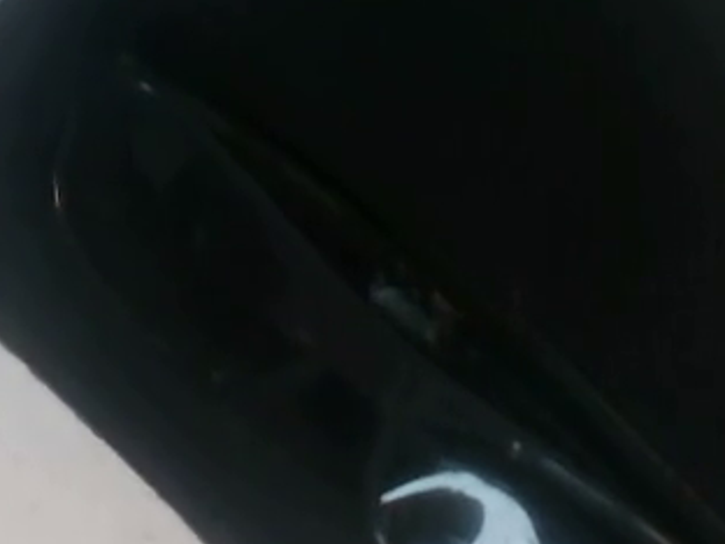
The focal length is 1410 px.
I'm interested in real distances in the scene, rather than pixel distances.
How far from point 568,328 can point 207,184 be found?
0.06 m

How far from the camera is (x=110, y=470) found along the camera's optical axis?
27.0cm

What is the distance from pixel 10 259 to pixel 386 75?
70 millimetres

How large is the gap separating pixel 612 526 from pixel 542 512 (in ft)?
0.04

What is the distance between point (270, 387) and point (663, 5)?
0.09m

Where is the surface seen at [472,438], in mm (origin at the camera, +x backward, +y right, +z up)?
(-226, 18, -27)

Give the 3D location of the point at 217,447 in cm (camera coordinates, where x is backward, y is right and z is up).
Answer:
(-23.4, -2.4, -2.9)

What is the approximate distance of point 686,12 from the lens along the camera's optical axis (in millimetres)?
208

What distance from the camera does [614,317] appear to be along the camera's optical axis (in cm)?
21.9

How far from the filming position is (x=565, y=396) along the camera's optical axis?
0.22m

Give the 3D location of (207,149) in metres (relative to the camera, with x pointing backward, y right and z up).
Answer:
(-0.226, -0.025, 0.020)

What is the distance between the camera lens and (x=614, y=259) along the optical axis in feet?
0.71

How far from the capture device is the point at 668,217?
8.46 inches

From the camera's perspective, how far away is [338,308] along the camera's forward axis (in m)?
0.23

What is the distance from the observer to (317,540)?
0.764ft

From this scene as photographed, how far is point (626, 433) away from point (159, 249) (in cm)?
8.0

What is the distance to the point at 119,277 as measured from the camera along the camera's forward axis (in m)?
0.23

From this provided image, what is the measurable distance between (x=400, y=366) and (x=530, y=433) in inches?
0.91
